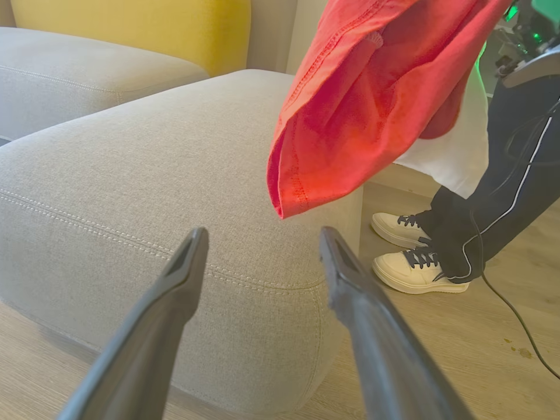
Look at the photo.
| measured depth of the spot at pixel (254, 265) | 310 mm |
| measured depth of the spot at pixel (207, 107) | 580 mm |
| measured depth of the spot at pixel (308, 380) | 359 mm |
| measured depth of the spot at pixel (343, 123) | 194 mm |
